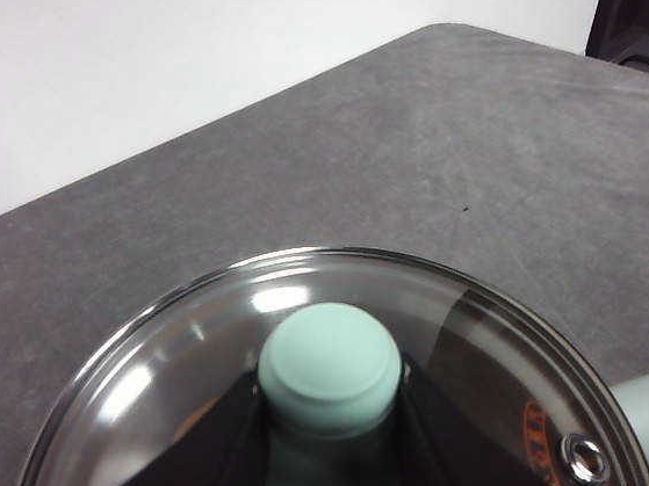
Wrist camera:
**Taking 300 millimeters as the threshold, is the lid at (x=185, y=354) beyond it from the camera?**
nope

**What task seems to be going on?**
The gripper seems to be grasping or reaching for the pale green knob of a glass lid.

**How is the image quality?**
The image is a bit soft and grainy, with bright light reflections on the shiny surface.

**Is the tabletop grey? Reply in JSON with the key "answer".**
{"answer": "yes"}

